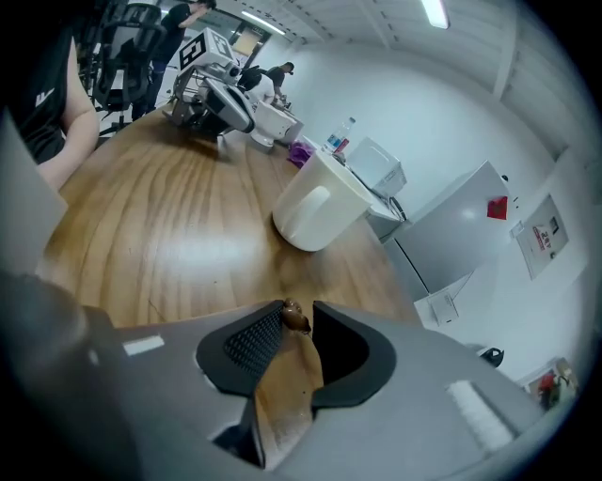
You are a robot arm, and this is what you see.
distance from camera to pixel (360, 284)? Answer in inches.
8.0 inches.

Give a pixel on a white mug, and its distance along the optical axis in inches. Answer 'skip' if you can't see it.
(321, 212), 4.8 inches

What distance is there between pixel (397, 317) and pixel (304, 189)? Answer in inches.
10.8 inches.

